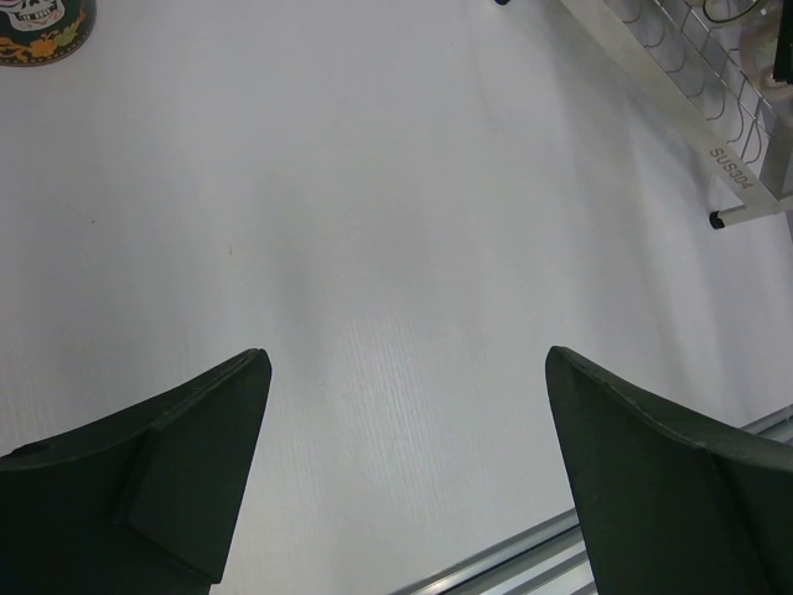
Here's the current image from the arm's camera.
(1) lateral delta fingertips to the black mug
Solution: Lining my fingers up with the black mug takes a sideways move of 215 mm to the left.
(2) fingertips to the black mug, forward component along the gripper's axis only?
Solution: Counting only the direction the gripper points, the black mug is ahead of the jaw tips by 217 mm.
